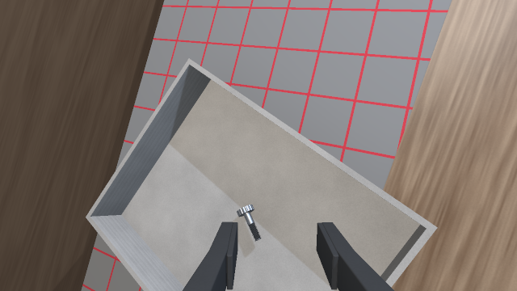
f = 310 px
Tell me the horizontal and vertical moves to align the end effector with the tray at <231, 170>. Roughly is fine.

29 mm to the left, 14 mm up

How far apart are the jaw tips and the bolt? Roughly is fine.

60 mm

For a straight-on approach to point <304, 263>, what lateral and vertical repositioning does the gripper need first? Roughly is fine.

20 mm to the right, 39 mm down

would 40 mm of forward travel leave the gripper short of the tray
Reply YES or NO.

YES

For alignment with point <15, 75>, would you move the gripper left or right?

left

Tell the distance of the fingers tips to point <368, 49>. Roughly is fine.

141 mm

tcp to point <15, 75> along the approach axis, how far
Roughly is fine.

99 mm

